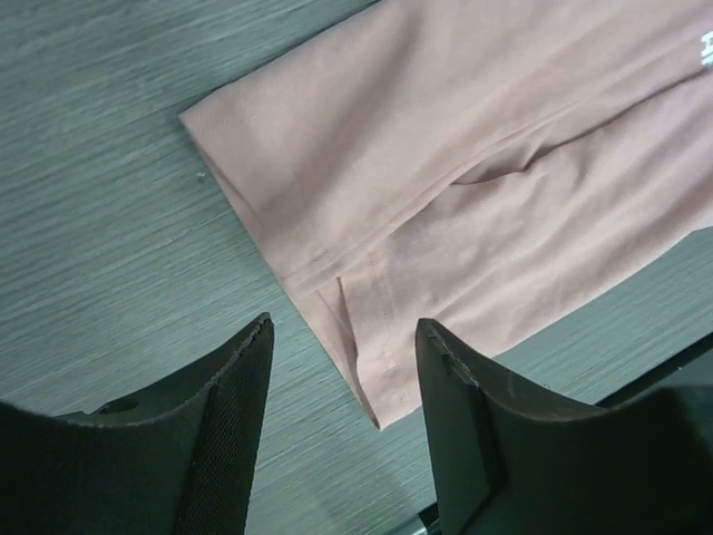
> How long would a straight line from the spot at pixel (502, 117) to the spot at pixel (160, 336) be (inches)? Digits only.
8.0
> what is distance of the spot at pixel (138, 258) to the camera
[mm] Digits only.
201
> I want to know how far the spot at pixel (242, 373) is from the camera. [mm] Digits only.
103
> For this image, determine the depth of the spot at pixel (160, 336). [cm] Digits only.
21.8
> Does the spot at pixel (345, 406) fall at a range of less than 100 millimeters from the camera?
No
